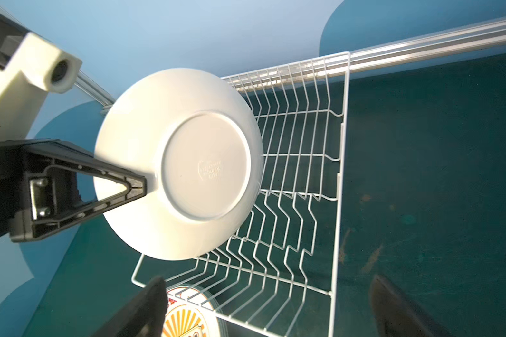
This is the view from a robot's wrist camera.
Prompt: my fingertips and the round white plate at <207, 166>, less than 0.3 m apart?
Response: yes

